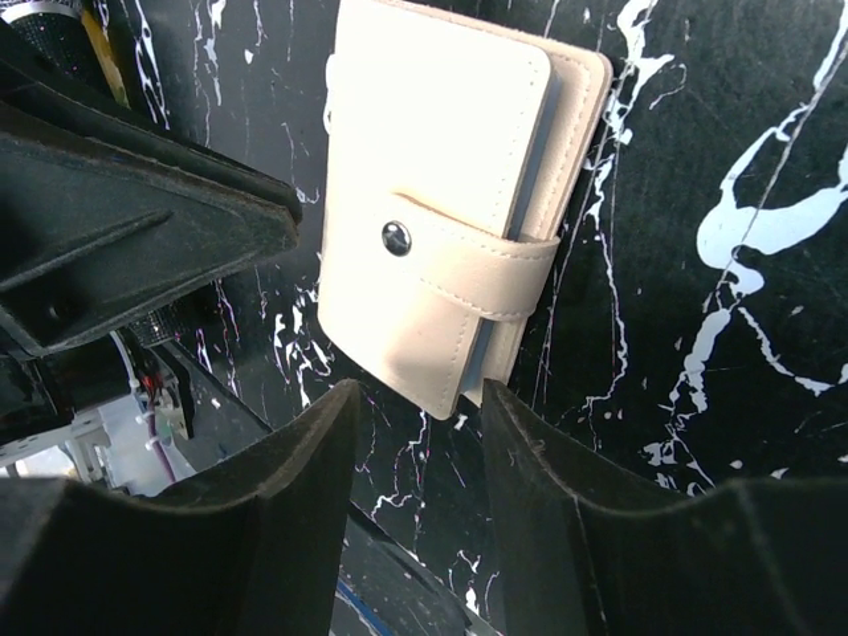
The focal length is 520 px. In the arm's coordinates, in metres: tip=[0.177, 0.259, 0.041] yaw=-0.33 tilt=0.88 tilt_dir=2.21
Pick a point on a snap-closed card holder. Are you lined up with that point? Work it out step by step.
Snap-closed card holder: pixel (464, 118)
Where the gripper would land if it went straight down: (439, 382)
Offset right in the picture ≈ 0.008 m
Offset up in the picture ≈ 0.073 m
Picture right, in the arm's axes = (cos(yaw), sin(yaw)) = (cos(-0.33), sin(-0.33)) = (0.946, -0.324)
Picture up, in the arm's axes = (-sin(yaw), cos(yaw)) = (0.324, 0.946)
Move = offset right · picture right + offset up · picture up = 0.008 · (0.946, -0.324) + 0.073 · (0.324, 0.946) = (0.031, 0.066) m
New position = tip + move = (0.177, 0.259) + (0.031, 0.066) = (0.208, 0.325) m
Distance to move = √(0.031² + 0.066²) = 0.073 m
Lined up (within 0.02 m)? 0.073 ≥ 0.02, so no
